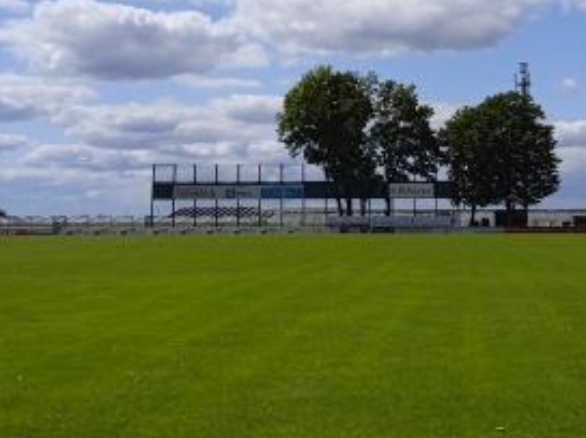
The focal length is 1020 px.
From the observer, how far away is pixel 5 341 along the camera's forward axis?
14418 mm

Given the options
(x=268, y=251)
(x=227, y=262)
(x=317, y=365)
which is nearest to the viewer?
(x=317, y=365)

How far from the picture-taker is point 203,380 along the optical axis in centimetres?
1091

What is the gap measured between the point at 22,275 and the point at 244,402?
2151 centimetres

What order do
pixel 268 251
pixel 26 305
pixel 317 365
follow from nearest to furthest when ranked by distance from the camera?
1. pixel 317 365
2. pixel 26 305
3. pixel 268 251

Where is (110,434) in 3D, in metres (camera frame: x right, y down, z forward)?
(-1.46, 1.74, 8.50)

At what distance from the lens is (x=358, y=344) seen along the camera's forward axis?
1352cm

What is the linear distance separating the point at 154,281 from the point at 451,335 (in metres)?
13.3

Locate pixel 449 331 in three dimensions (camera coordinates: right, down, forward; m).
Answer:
(2.31, 1.65, 14.96)

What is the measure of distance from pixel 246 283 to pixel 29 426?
638 inches

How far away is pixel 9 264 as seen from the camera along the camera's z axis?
3641 cm

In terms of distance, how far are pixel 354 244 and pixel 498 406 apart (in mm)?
48025

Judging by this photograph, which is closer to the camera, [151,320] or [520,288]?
[151,320]

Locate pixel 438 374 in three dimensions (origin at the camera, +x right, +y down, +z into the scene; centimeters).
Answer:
(159, 169, 1105)

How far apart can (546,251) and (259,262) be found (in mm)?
15618

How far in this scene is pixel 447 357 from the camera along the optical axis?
484 inches

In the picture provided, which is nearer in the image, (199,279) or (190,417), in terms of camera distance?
(190,417)

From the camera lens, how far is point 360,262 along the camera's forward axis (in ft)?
118

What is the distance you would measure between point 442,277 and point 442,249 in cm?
2346

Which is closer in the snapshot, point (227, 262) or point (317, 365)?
point (317, 365)

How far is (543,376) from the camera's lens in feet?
35.4

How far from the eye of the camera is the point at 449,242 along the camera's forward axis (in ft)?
207

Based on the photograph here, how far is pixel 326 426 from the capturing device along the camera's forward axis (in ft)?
28.2
